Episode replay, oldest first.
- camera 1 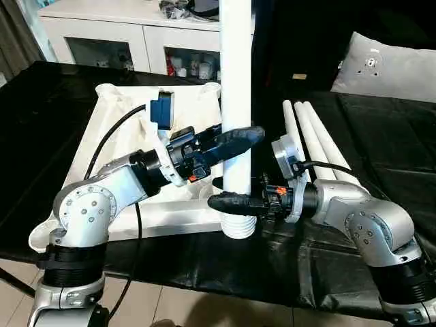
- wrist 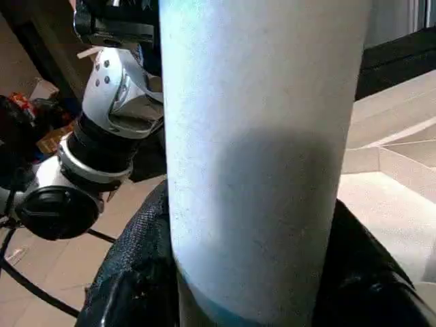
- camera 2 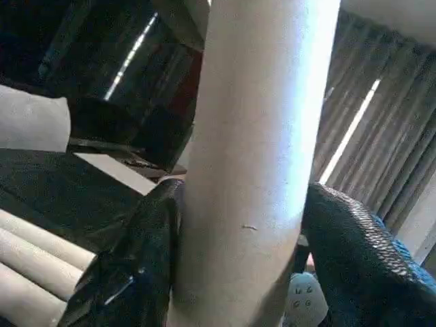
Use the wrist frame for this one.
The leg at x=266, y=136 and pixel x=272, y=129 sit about 0.2 cm from each other.
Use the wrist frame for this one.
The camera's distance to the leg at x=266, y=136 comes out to 5.2 cm.
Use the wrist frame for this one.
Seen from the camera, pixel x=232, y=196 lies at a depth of 5.7 cm.
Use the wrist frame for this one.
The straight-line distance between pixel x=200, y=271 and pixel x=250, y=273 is 1.2 cm.
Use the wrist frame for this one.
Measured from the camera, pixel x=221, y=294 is 6.7 cm away.
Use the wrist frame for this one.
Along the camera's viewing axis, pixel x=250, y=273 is 6.3 cm out.
